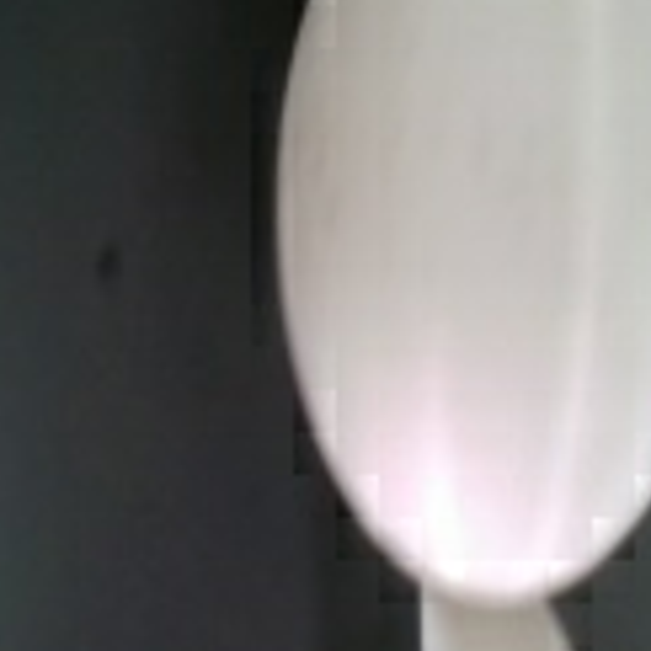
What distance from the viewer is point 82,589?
0.505 feet

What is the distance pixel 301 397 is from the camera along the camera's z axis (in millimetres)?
154

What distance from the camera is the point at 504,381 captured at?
0.105m

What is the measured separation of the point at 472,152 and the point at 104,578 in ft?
0.290

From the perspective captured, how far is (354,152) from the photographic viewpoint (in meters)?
0.106

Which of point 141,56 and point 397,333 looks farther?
point 141,56

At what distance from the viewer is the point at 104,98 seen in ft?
0.469

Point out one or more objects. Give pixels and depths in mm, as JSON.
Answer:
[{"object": "bulb", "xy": [498, 194], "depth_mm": 100}]

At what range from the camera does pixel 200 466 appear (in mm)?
154

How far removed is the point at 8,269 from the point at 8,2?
0.083 feet

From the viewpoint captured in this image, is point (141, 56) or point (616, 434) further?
point (141, 56)

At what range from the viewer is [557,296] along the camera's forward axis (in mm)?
102

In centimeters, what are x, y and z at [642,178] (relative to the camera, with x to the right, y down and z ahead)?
(3.7, -1.0, 10.0)

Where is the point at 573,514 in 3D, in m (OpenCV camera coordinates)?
(0.032, 0.014, 0.110)

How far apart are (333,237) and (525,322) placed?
25mm

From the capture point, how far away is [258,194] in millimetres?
148
